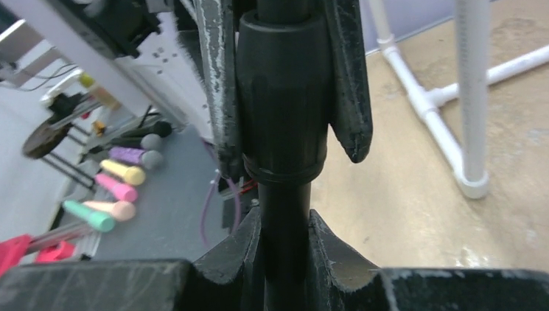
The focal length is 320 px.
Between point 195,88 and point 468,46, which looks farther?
point 195,88

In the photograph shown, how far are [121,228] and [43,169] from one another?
244.9cm

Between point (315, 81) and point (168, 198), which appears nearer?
point (315, 81)

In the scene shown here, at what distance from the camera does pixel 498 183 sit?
436 mm

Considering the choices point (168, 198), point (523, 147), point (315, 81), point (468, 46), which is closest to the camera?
point (315, 81)

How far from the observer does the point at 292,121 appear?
0.256ft

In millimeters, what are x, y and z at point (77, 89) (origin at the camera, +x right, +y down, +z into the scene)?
(-935, -312, 1558)

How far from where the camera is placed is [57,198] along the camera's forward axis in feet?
8.989

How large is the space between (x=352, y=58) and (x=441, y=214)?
1.480 ft

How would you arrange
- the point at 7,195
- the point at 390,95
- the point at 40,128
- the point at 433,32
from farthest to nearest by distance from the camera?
the point at 7,195 > the point at 40,128 > the point at 433,32 > the point at 390,95

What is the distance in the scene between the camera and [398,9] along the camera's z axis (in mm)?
727

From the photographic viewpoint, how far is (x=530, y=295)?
1.19 inches

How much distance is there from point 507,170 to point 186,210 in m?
0.609

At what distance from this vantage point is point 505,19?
0.601m

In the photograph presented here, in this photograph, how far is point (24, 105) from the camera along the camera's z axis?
2752mm

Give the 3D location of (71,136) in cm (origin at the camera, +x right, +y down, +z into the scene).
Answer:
(-134.4, -12.4, 218.2)

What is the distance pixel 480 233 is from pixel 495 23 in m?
0.446

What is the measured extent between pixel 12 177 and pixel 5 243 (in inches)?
77.88

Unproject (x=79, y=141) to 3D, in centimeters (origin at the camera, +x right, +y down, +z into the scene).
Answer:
(-132.2, -9.7, 222.5)

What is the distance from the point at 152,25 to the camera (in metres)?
0.437

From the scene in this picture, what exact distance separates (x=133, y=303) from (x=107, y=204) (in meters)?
0.888

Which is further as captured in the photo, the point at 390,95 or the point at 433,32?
the point at 433,32

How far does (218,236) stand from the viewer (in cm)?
62.9
